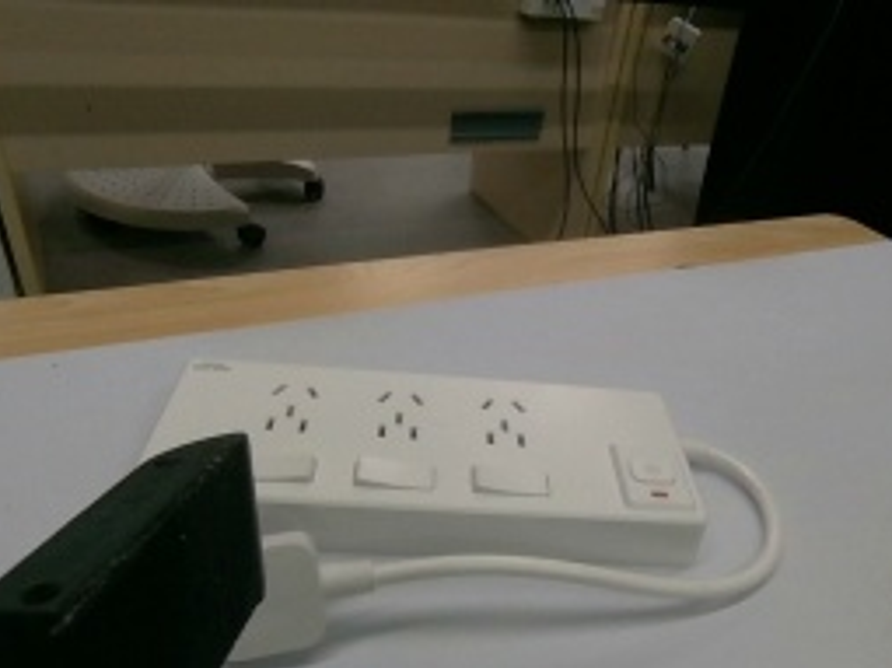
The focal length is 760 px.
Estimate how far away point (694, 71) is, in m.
1.671
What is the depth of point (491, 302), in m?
0.455
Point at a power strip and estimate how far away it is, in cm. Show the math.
Pixel: (418, 463)
Edge pixels: (149, 446), (693, 486)
Apparent size = √((693 - 149)² + (486 - 446)²) = 545 px
Physical size ≈ 21.0 cm
Depth = focal length · physical size / apparent size = 760 · 21.0 / 545 = 29.3 cm
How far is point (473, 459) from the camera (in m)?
0.300
